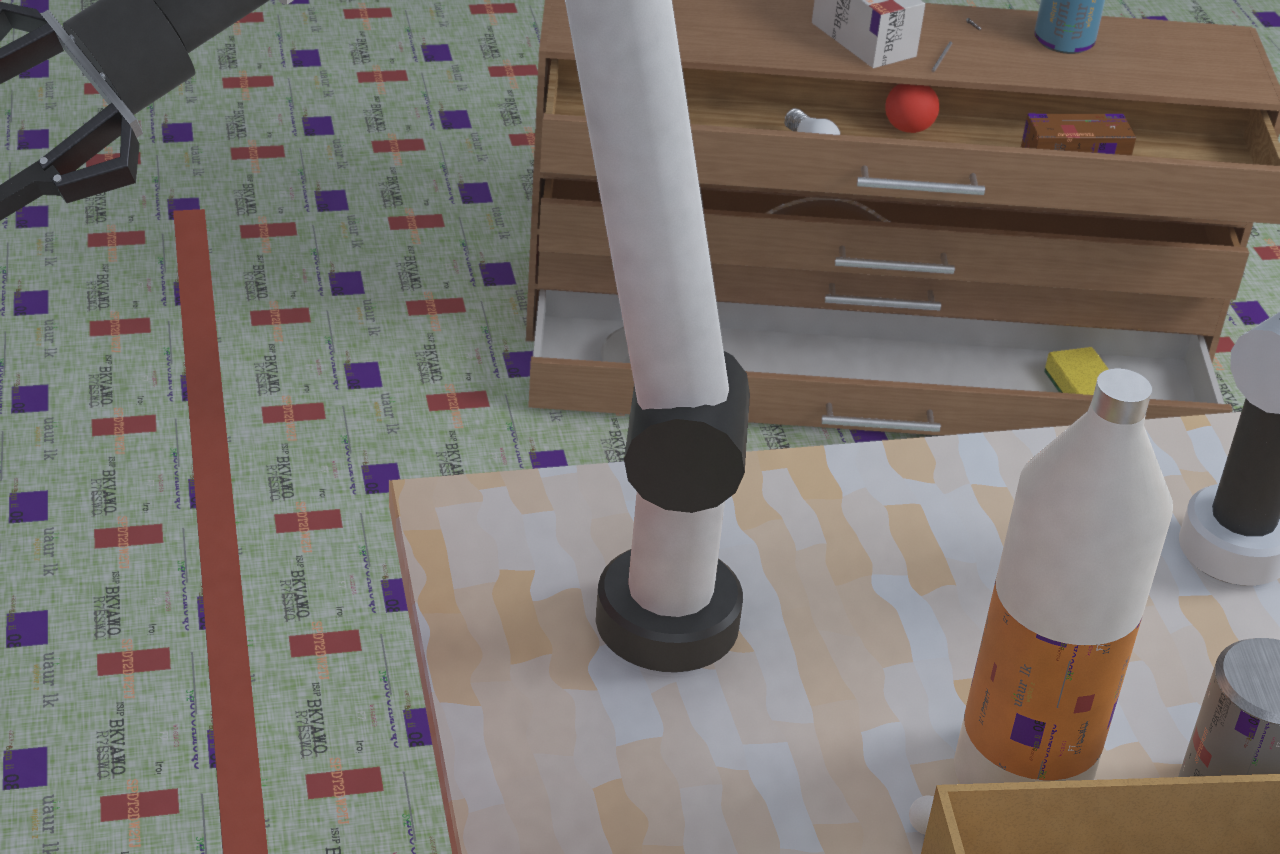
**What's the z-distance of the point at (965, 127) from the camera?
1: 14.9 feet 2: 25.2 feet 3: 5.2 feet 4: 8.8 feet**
4

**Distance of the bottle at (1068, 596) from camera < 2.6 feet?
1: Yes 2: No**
2

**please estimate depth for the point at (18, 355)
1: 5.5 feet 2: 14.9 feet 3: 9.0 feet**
3

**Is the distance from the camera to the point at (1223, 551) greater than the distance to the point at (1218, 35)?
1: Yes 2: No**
2

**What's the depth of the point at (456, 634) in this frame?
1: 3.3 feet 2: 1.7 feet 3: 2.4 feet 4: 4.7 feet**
4

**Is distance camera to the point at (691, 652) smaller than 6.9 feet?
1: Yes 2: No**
1

